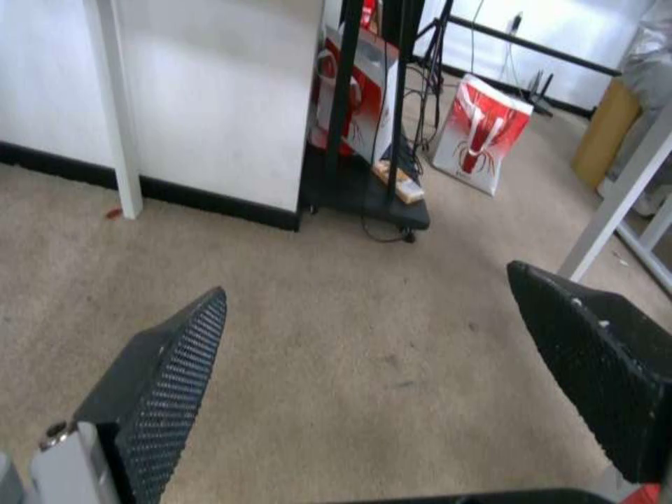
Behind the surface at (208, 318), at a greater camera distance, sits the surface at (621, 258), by 129 centimeters.
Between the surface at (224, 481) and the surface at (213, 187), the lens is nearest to the surface at (224, 481).
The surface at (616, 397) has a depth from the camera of 7 centimeters.
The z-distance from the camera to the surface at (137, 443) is 7 centimeters.
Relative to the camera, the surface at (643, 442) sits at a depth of 7 centimeters.
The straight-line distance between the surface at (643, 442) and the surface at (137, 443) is 10 centimeters.
